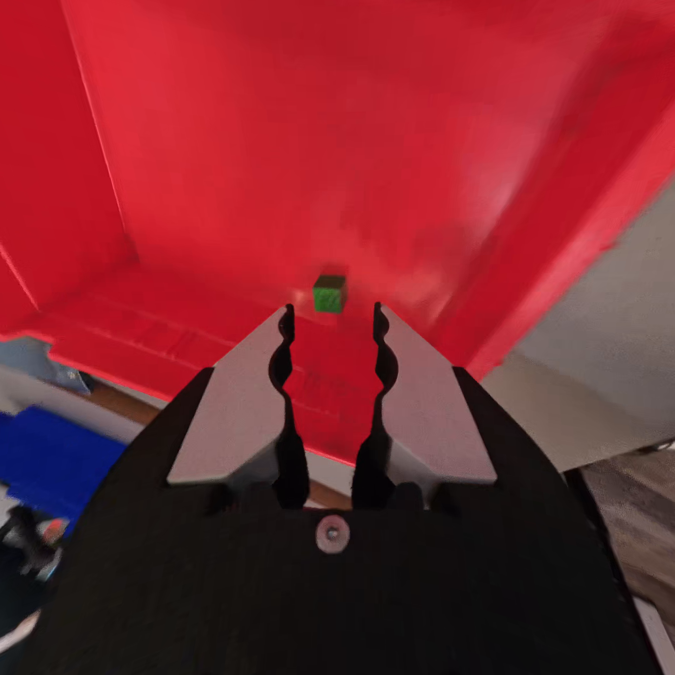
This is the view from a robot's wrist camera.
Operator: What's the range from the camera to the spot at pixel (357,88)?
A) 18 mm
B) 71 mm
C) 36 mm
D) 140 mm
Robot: D
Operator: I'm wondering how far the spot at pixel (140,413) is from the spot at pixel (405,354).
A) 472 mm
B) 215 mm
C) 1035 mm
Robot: A
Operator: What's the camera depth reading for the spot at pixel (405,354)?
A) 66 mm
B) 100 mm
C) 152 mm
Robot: B
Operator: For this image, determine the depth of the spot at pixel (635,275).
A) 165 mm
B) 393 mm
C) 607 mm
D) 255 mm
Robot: A
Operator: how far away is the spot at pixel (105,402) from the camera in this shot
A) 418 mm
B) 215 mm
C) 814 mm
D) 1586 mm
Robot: A
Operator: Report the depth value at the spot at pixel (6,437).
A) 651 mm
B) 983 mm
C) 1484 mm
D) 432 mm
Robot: D
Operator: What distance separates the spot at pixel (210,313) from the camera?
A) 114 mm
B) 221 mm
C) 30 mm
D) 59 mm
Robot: B
